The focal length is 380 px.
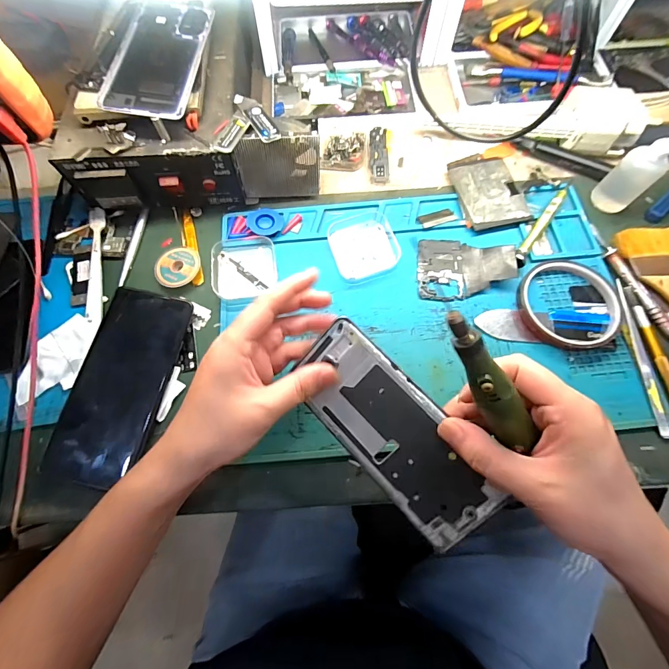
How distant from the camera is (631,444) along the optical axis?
331mm

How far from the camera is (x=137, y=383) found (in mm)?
325

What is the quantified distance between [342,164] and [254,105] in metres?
0.12

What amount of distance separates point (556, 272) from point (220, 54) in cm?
39.9

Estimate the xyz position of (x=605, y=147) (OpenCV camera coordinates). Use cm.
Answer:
(29.2, -20.4, 39.8)

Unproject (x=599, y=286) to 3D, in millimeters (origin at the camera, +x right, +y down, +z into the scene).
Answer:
(248, -48, 361)

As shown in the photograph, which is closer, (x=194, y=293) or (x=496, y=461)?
(x=496, y=461)

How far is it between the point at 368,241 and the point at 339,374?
160 mm

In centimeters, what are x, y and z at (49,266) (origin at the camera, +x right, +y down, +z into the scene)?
(-29.0, -7.0, 36.4)

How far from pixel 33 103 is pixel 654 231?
0.54 metres

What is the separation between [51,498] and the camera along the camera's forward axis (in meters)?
0.30

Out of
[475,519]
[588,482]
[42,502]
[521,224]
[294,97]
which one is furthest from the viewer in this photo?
[294,97]

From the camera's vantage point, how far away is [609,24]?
1.401 ft

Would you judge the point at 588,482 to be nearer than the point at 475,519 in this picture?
Yes

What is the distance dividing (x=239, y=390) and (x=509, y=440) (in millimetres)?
170

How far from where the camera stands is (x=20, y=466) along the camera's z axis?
298mm

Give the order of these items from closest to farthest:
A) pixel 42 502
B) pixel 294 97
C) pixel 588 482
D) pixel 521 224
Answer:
pixel 588 482 < pixel 42 502 < pixel 521 224 < pixel 294 97

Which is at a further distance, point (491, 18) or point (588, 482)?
point (491, 18)

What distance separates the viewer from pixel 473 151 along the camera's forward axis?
420 mm

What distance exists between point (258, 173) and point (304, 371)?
0.21 metres

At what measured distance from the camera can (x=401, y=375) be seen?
0.27 m

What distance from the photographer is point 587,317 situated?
357mm

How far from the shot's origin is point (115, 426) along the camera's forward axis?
12.38 inches
